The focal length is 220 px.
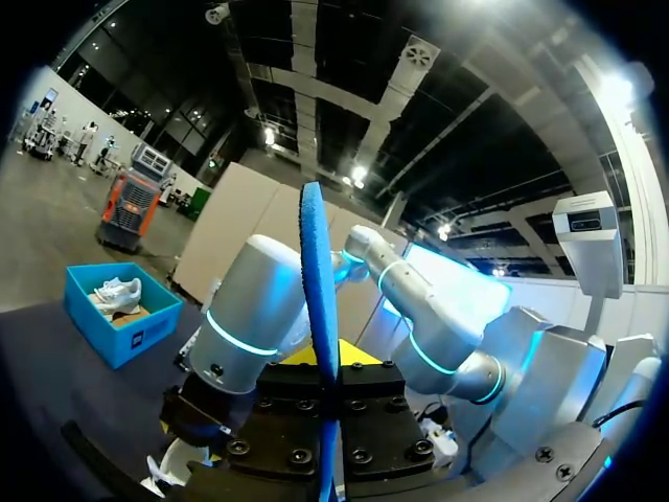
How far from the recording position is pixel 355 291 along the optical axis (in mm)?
2183

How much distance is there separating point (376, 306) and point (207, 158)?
7309 mm

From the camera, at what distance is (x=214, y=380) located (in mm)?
195

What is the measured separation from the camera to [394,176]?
590.1 centimetres

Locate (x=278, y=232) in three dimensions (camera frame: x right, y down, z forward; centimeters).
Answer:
(-59.5, -25.8, 237.1)

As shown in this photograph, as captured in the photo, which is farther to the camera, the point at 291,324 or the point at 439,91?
the point at 439,91

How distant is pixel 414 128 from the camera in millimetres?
3959

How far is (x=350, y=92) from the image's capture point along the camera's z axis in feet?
11.79

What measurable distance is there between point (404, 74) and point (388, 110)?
997mm

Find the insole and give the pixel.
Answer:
(319, 315)

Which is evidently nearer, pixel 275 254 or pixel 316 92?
pixel 275 254

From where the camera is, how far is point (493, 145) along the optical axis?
3.09 meters

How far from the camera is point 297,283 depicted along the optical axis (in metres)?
0.23

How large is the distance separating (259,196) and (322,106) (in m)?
3.67

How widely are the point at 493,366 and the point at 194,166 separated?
26.582 ft

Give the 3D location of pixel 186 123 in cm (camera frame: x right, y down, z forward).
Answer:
(-440.6, -398.6, 468.1)

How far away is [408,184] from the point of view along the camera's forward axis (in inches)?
233.20

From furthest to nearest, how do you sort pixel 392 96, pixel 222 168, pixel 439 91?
1. pixel 222 168
2. pixel 392 96
3. pixel 439 91
